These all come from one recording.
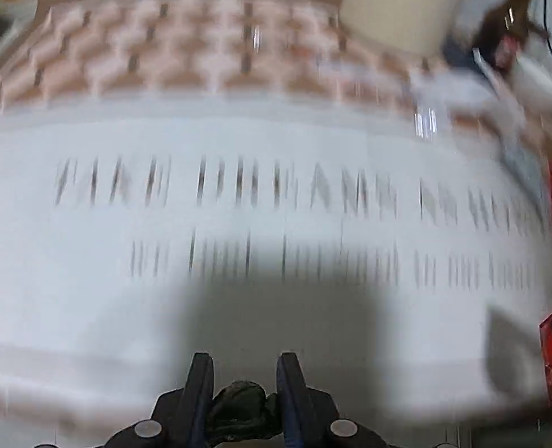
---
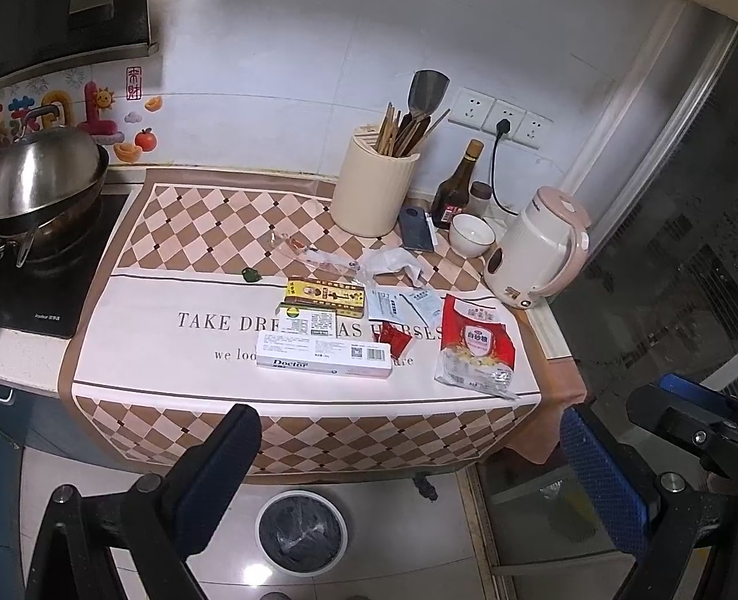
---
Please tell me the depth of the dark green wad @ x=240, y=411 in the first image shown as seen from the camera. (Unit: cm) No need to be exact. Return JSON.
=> {"answer_cm": 10}
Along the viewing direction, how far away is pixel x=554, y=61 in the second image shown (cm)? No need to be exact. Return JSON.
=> {"answer_cm": 61}
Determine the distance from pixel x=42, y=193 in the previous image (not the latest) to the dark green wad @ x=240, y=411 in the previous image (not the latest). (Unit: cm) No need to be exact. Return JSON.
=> {"answer_cm": 27}
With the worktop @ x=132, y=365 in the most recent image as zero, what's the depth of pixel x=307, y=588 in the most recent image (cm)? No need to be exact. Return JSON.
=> {"answer_cm": 41}
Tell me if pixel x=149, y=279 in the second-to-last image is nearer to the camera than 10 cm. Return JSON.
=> {"answer": false}
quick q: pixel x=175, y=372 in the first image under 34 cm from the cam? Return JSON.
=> {"answer": true}
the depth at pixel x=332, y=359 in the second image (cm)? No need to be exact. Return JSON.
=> {"answer_cm": 56}
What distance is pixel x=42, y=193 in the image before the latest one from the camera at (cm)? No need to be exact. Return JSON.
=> {"answer_cm": 26}
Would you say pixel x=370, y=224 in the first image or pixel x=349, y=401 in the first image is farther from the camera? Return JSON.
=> {"answer": "pixel x=370, y=224 in the first image"}
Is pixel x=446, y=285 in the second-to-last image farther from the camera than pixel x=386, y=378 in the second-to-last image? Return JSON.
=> {"answer": true}
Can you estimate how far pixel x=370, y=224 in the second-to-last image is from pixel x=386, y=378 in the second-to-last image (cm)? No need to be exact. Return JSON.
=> {"answer_cm": 13}
